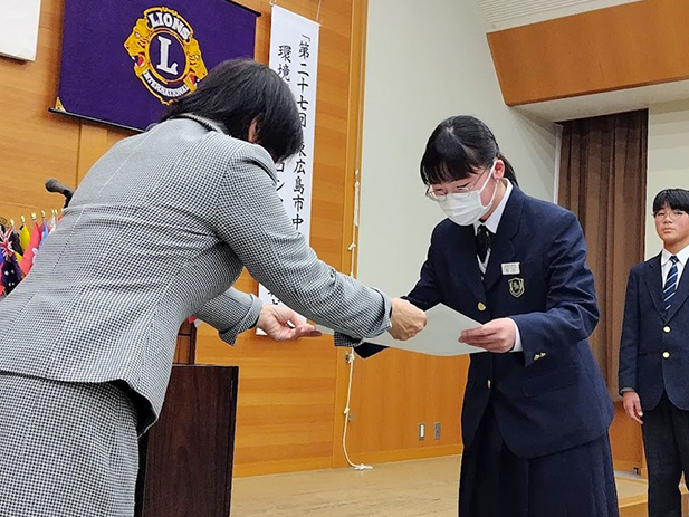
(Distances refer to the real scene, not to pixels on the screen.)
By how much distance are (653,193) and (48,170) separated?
14.2ft

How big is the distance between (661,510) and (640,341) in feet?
2.29

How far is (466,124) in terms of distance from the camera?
68.9 inches

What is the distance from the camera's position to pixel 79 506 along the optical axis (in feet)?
3.58

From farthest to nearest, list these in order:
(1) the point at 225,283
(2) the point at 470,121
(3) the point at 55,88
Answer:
1. (3) the point at 55,88
2. (2) the point at 470,121
3. (1) the point at 225,283

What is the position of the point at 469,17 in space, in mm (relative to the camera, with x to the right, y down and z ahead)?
(944, -1820, 6277)

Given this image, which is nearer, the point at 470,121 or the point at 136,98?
the point at 470,121

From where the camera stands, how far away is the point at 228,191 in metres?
1.23

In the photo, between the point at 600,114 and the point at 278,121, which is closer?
the point at 278,121

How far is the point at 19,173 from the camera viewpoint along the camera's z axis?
3.71 metres

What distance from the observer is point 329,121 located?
5.11m

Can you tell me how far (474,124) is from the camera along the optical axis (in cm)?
176

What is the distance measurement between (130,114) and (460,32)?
3024mm

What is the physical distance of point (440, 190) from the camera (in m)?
1.83

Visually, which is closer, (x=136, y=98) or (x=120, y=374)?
(x=120, y=374)

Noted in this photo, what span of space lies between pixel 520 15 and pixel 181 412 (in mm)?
4799

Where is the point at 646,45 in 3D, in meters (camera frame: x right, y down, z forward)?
(2.09, -1.48, 5.78)

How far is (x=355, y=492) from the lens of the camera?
417 centimetres

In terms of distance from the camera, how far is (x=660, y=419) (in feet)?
11.3

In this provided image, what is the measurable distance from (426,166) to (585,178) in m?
5.18

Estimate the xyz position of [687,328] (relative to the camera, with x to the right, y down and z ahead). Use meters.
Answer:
(1.41, 0.29, 3.43)

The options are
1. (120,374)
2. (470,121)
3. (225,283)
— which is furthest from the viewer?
(470,121)

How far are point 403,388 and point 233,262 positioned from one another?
4.39 m
